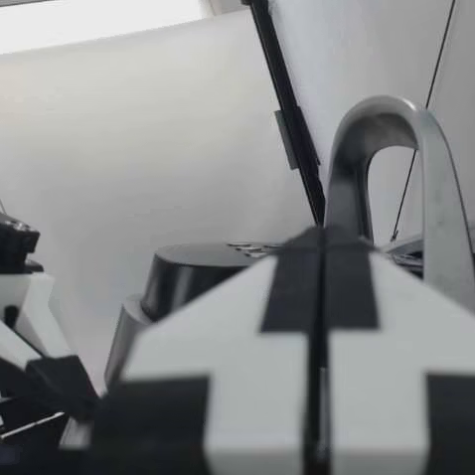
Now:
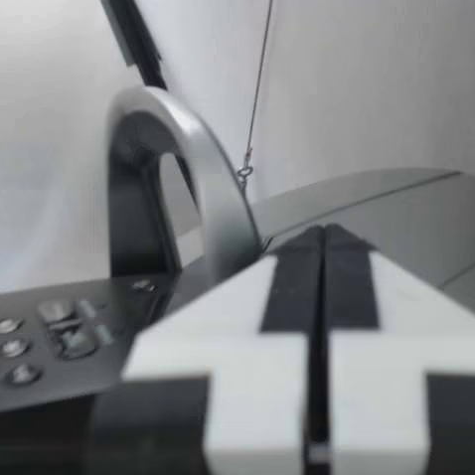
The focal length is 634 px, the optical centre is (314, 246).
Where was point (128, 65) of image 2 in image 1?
[292, 168]
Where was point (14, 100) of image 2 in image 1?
[194, 200]
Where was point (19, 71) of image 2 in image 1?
[202, 176]
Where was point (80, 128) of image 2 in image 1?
[245, 225]
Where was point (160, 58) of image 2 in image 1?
[319, 162]
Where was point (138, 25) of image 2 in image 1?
[304, 139]
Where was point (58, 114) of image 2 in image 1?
[228, 213]
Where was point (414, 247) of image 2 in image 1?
out of view
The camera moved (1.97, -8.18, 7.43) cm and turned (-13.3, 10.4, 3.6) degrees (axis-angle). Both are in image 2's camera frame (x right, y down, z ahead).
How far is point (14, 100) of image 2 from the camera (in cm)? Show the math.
Match in image 1: (194, 200)
Lens distortion: small
With the camera's turn undone = (194, 200) rotated by (13.3, -10.4, -3.6) degrees = (52, 52)
Shift in y = 52 - 100 = -48 px
Pixels from centre = 52 - 246 = -194 px
Depth = (focal length × move down - pixels from centre × move ahead) / shift = (634 × (-8.18) - (-194) × 7.43) / (-48) = (-5186.12 - (-1441.42)) / (-48) = -3744.7 / (-48) = 78.0 cm
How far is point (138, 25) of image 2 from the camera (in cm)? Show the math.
Match in image 1: (304, 139)
Lens distortion: small
With the camera's turn undone = (304, 139) rotated by (13.3, -10.4, -3.6) degrees = (170, -21)
Shift in y = -21 - 25 = -46 px
Pixels from centre = -21 - 246 = -267 px
Depth = (focal length × move down - pixels from centre × move ahead) / shift = (634 × (-8.18) - (-267) × 7.43) / (-46) = (-5186.12 - (-1983.81)) / (-46) = -3202.31 / (-46) = 69.6 cm
